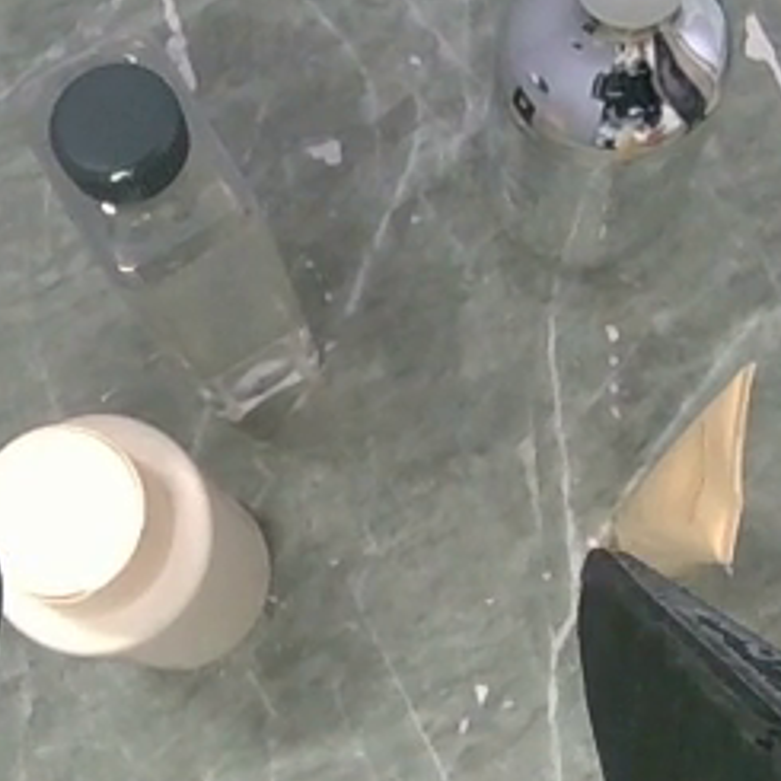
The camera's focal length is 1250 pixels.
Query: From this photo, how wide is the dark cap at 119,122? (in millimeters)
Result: For the dark cap at 119,122, the width is 35 mm.
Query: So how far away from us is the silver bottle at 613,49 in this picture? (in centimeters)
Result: Seen from the camera, the silver bottle at 613,49 lies at a depth of 36.3 cm.
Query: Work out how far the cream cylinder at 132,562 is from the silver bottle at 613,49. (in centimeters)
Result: Between the cream cylinder at 132,562 and the silver bottle at 613,49, the distance is 20.1 cm.
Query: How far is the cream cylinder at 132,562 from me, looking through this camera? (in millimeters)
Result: The z-distance from the camera to the cream cylinder at 132,562 is 326 mm.
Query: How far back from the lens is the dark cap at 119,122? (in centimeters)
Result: The dark cap at 119,122 sits 32.3 cm from the camera.
